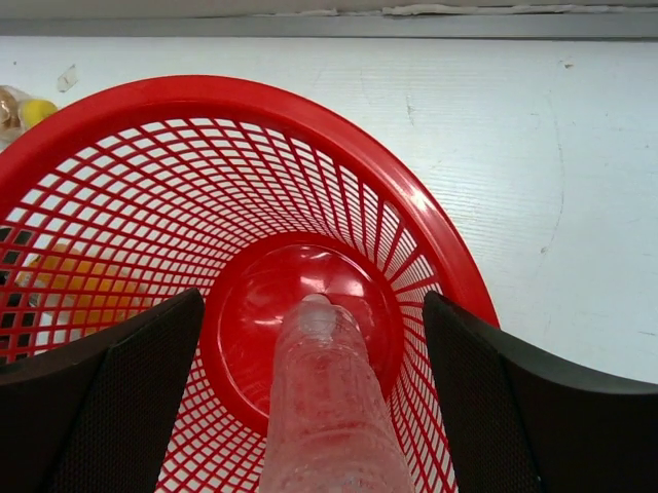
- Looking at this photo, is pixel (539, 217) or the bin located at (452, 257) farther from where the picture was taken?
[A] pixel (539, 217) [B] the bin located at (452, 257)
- A
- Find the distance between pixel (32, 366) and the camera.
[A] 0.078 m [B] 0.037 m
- A
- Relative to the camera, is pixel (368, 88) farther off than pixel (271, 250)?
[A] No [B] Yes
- B
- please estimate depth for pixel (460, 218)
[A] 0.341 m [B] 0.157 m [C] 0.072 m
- A
